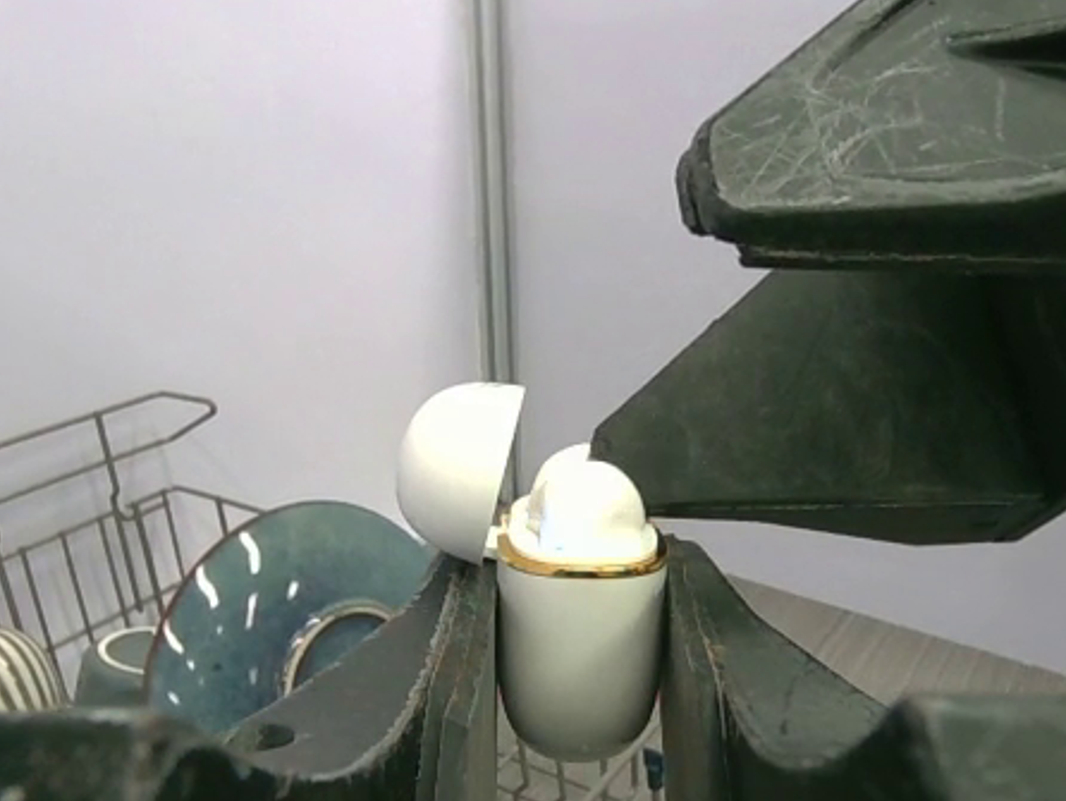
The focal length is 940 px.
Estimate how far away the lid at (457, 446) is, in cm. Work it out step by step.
Physical size ≈ 2.3 cm
Edges: (441, 549), (467, 384)
Size in the image = √((467 − 441)² + (549 − 384)²) = 167 px
Distance = focal length × physical size ÷ size in the image = 940 × 2.3 ÷ 167 = 12.9 cm
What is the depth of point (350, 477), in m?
0.896
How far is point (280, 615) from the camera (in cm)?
47.6
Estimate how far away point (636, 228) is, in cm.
89.7
